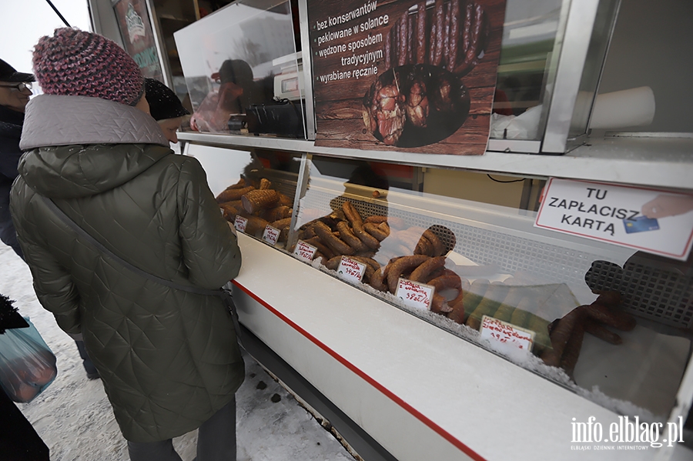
Going straight from the gray jacket hood at <85, 145> to the knitted pink and white hat at <86, 67> covers 15.0 centimeters.
The maximum extent of the green quilted winter jacket is roughly 84.4 centimeters.
In reality, the green quilted winter jacket is 48.1 centimeters wide.
